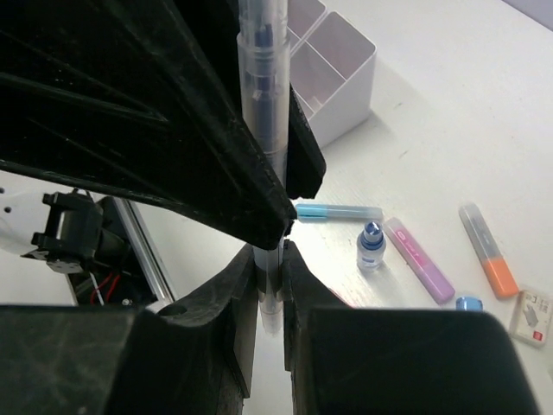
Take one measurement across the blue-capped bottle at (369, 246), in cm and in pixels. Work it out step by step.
Real size: about 3.0 cm
Opposite edges: (357, 246), (385, 246)
Size in the image = 385 - 357 = 28 px
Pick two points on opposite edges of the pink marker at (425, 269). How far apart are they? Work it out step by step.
Real size: about 11.8 cm
Opposite edges: (389, 220), (448, 300)
Size in the image = sqrt((448 - 389)^2 + (300 - 220)^2) = 99 px
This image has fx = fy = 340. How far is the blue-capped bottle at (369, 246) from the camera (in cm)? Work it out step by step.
Distance = focal length * real size / size in the image = 340 * 3.0 / 28 = 36.4 cm
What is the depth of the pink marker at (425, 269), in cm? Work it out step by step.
Distance = focal length * real size / size in the image = 340 * 11.8 / 99 = 40.5 cm
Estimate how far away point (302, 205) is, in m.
0.470
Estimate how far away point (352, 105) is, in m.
0.468
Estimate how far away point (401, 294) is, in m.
0.418
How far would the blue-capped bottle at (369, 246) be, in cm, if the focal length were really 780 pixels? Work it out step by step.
Distance = focal length * real size / size in the image = 780 * 3.0 / 28 = 83.6 cm
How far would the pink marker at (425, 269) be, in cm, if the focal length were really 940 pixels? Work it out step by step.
Distance = focal length * real size / size in the image = 940 * 11.8 / 99 = 112.0 cm
